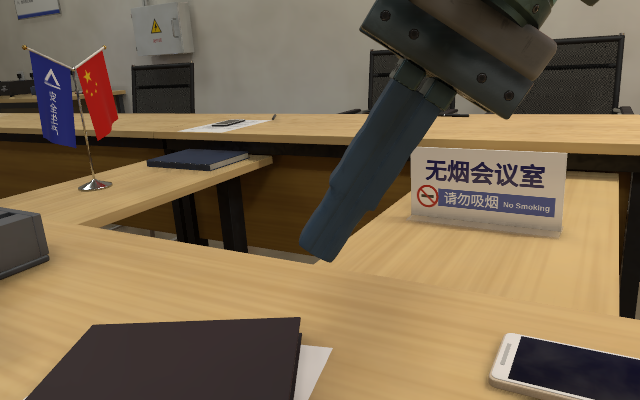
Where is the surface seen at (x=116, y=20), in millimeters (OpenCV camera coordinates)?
(-1595, -1407, 3960)

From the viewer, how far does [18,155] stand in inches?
99.26

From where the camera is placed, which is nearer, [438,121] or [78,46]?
[438,121]

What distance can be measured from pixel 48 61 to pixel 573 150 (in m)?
1.281

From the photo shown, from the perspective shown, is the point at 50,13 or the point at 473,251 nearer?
the point at 473,251

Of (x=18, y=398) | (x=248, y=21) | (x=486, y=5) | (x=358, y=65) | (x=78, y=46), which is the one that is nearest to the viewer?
(x=486, y=5)

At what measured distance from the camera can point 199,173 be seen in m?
1.506

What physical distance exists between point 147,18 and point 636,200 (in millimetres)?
3403

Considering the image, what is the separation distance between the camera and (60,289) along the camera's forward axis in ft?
1.853

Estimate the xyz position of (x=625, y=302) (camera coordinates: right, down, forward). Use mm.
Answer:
(785, 264, 1299)

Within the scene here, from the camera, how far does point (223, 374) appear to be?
14.29 inches

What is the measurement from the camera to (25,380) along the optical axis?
15.82 inches

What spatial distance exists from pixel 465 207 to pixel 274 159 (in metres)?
0.936

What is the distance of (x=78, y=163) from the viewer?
7.548 ft

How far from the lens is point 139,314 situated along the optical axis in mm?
497

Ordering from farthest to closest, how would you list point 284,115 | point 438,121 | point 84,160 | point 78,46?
point 78,46, point 84,160, point 284,115, point 438,121

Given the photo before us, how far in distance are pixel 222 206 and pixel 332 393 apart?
1.365 meters

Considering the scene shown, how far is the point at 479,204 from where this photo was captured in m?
0.920

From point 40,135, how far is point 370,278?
2.212m

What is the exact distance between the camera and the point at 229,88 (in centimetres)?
360.0

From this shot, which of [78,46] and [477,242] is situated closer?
[477,242]

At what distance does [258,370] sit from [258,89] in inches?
128.38

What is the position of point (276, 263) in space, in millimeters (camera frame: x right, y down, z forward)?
(-51, 75, 598)
